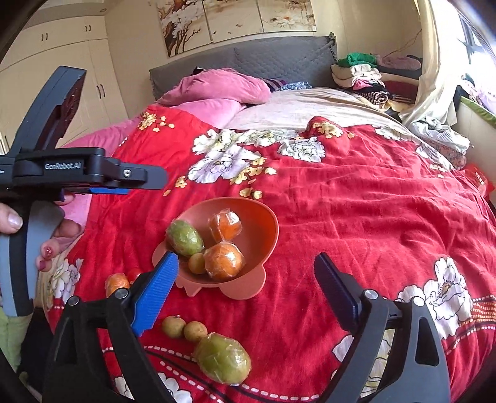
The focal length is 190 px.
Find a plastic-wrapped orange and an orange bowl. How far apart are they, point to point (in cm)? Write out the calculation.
Plastic-wrapped orange: at (224, 224), depth ≈ 22.5 cm
Orange bowl: at (257, 240), depth ≈ 22.1 cm
Difference across the image ≈ 4.3 cm
Depth difference = 22.5 − 22.1 = 0.4 cm
Total distance = √(difference across the image² + depth difference²) = √(4.3² + 0.4²) = 4.3 cm
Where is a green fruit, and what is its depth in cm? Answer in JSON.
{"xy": [183, 237], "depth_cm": 22.0}
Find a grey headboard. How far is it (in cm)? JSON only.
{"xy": [291, 59], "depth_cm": 146.1}
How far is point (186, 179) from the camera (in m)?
0.365
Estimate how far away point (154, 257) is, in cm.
22.8
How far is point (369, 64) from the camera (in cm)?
102.4
